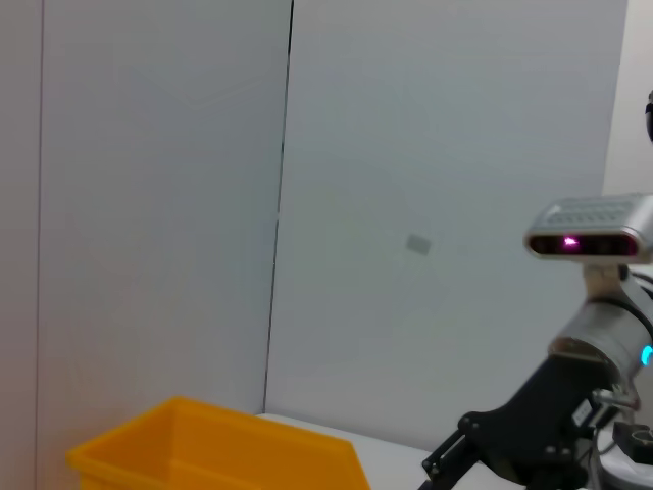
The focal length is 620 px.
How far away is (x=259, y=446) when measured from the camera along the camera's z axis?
1.831 feet

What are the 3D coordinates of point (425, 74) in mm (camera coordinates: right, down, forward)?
(130, -212, 762)

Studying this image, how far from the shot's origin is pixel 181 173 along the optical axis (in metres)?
0.645

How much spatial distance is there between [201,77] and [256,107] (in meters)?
0.121

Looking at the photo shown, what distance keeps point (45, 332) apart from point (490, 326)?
1.668 ft

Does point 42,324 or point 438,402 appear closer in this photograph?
point 42,324

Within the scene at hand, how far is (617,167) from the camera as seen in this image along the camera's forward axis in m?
2.237

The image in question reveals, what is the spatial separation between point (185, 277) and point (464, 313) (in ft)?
1.142

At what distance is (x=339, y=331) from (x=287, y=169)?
22.9 centimetres

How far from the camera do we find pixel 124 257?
1.914 feet

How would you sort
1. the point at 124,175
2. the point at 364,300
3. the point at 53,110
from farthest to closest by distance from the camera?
the point at 364,300 > the point at 124,175 > the point at 53,110

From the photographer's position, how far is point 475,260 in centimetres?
77.0

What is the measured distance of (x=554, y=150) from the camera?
727mm

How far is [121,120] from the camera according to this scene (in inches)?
21.97

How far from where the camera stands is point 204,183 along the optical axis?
0.687 metres

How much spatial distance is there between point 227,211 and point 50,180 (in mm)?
264

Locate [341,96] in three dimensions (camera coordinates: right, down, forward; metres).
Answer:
(0.028, -0.194, 0.800)

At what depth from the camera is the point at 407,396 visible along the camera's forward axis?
2.673 feet

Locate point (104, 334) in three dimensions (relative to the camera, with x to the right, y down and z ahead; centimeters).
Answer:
(-19.6, 8.0, 57.1)

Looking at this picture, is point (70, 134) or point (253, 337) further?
point (253, 337)

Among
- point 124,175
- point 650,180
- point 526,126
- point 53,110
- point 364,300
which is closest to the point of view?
point 53,110

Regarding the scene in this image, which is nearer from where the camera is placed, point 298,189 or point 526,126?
point 526,126

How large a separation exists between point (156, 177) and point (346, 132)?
28.5 centimetres
